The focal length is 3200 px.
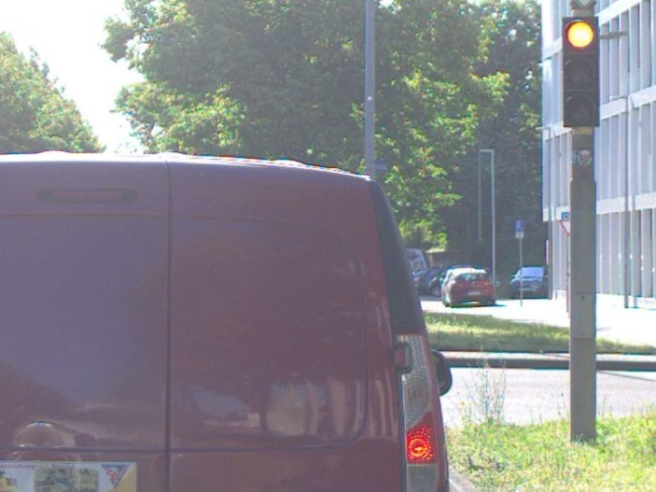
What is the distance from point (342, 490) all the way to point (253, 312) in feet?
1.53

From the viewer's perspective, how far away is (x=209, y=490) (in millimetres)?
7455

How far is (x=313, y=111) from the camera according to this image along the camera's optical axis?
65.9 metres

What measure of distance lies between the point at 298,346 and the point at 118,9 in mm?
61967

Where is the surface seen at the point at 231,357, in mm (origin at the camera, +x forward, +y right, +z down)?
(7495, -226, 260)

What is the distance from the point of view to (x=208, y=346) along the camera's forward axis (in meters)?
7.49

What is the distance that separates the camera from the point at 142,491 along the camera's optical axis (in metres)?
7.47

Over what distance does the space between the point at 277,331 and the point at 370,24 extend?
58828mm

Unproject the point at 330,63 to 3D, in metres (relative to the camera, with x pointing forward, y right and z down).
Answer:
(66.63, 0.07, -3.76)

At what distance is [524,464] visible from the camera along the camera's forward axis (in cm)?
2120

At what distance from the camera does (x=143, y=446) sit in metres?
7.45

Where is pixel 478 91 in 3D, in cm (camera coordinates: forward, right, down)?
(6926, 325, -330)

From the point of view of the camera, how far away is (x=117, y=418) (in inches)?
293

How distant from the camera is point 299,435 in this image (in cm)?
750

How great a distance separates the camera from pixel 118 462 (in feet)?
24.4
